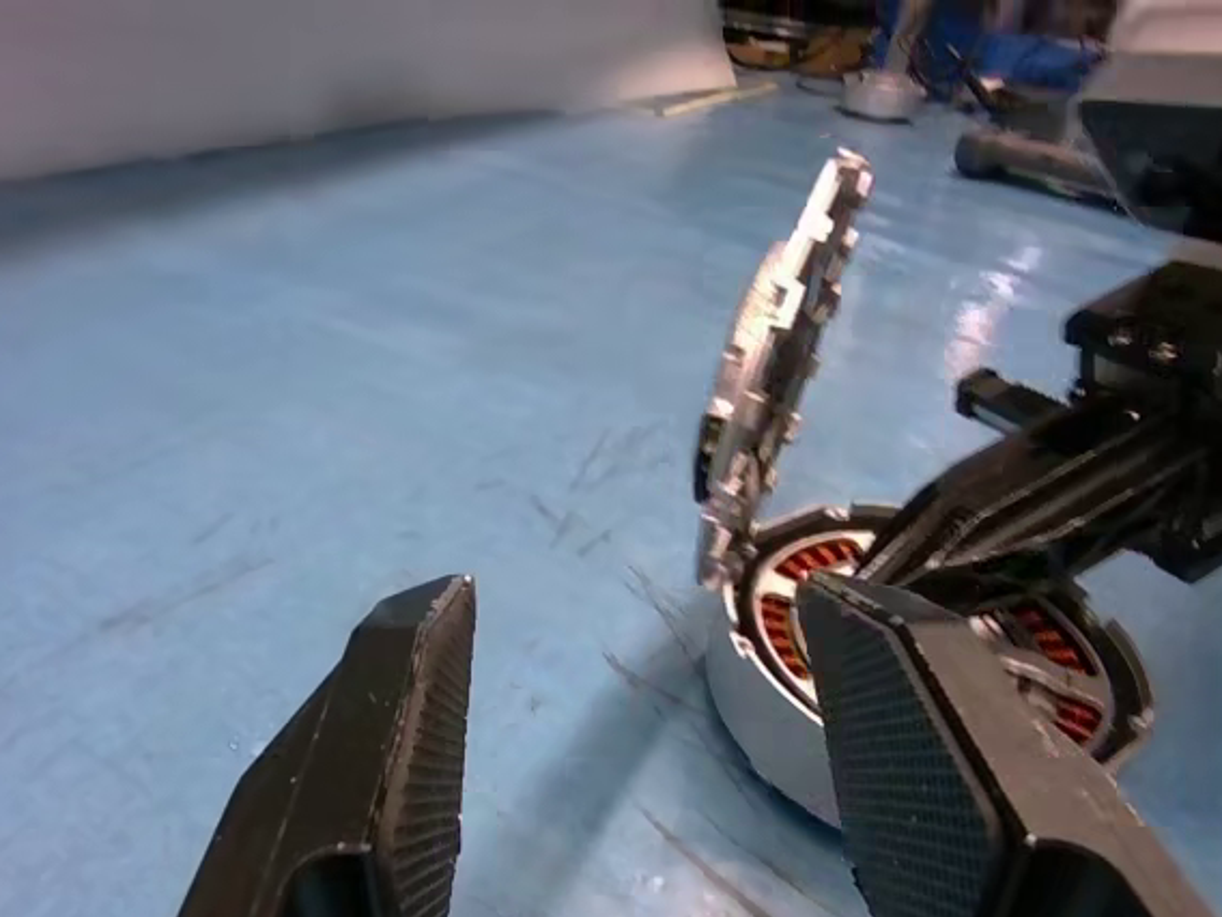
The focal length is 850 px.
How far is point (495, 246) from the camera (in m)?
0.45
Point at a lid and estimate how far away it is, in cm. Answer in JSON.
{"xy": [769, 356], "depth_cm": 13.9}
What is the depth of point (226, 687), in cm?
19.4
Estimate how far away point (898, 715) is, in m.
0.08
